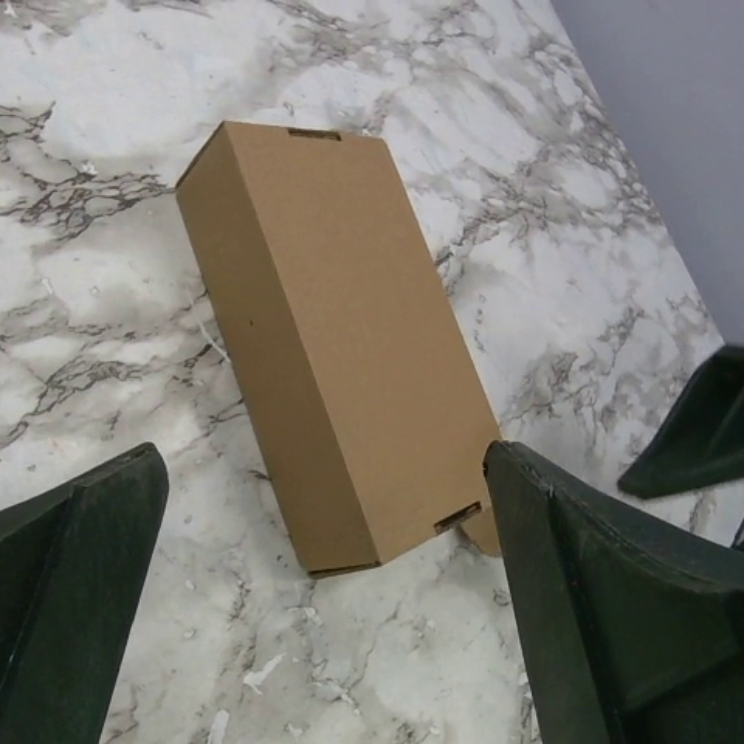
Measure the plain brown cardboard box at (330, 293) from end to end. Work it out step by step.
True size ≈ 17.8 cm
Edges: (274, 127), (415, 546)
Size in the image = √((415 − 274)² + (546 − 127)²) = 442 px
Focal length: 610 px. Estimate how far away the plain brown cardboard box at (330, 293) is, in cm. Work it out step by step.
Depth = focal length × true size / size in the image = 610 × 17.8 / 442 = 24.6 cm
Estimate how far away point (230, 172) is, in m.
0.239
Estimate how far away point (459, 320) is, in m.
0.376
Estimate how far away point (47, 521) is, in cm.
9.4
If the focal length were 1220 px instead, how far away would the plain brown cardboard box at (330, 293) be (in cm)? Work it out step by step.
Depth = focal length × true size / size in the image = 1220 × 17.8 / 442 = 49.1 cm
